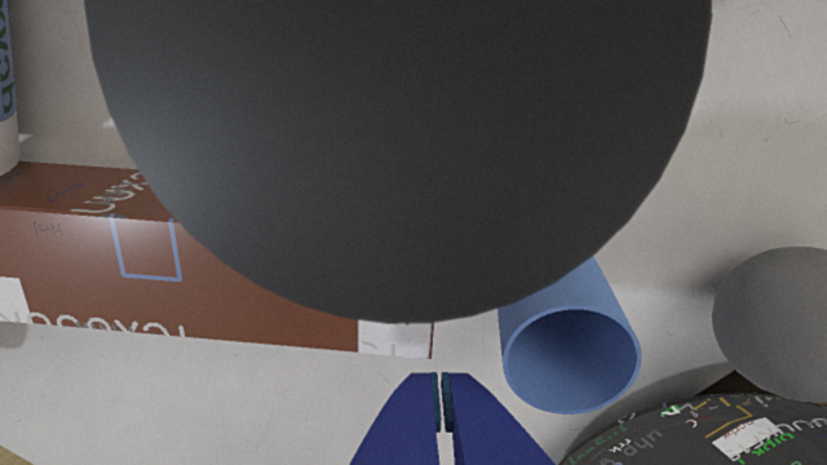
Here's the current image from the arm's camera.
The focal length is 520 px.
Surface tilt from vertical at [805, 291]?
28°
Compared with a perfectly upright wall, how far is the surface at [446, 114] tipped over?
90°
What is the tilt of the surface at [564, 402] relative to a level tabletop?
90°
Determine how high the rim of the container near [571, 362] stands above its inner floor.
5.2cm
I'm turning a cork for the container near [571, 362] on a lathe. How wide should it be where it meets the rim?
3.0cm
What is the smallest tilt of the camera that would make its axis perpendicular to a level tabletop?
25°
